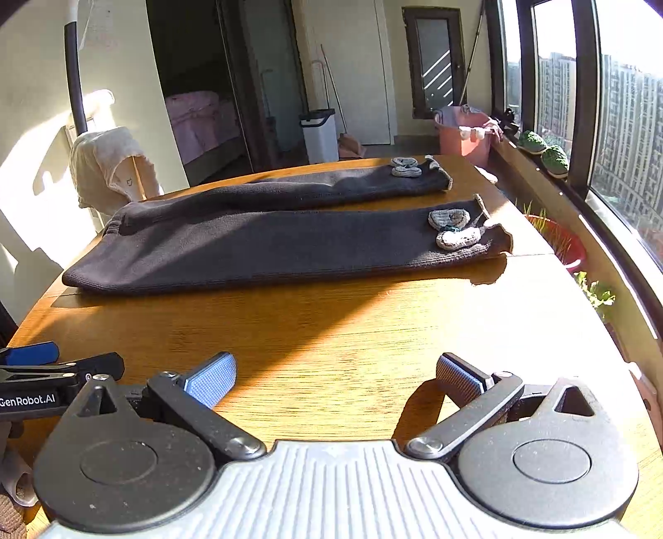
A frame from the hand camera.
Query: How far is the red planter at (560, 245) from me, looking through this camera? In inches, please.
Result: about 34.7 in
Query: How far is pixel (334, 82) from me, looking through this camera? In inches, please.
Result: about 82.2 in
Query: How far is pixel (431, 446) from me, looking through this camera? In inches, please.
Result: about 2.2 in
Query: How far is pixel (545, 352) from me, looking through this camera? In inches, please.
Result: about 5.9 in
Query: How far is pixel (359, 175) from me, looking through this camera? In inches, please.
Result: about 14.2 in
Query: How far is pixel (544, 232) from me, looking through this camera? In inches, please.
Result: about 37.9 in
